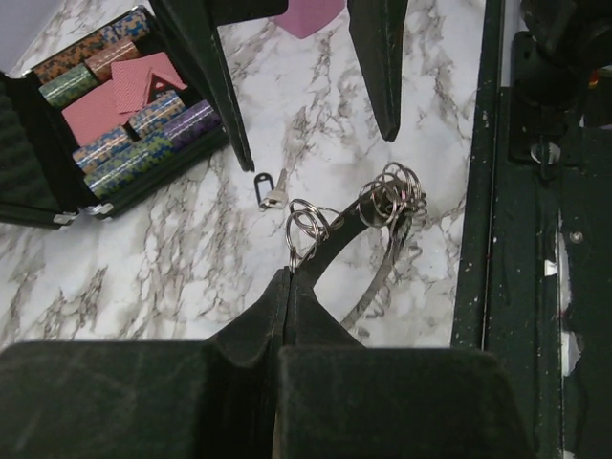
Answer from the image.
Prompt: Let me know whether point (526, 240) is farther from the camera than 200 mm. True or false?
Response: True.

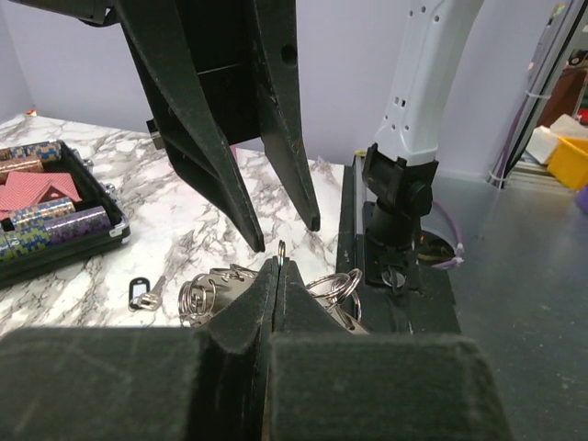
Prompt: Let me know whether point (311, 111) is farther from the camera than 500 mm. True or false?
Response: True.

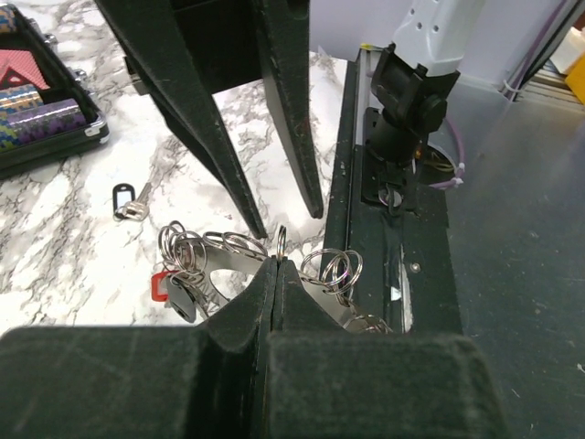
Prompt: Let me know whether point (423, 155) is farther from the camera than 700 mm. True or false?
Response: False.

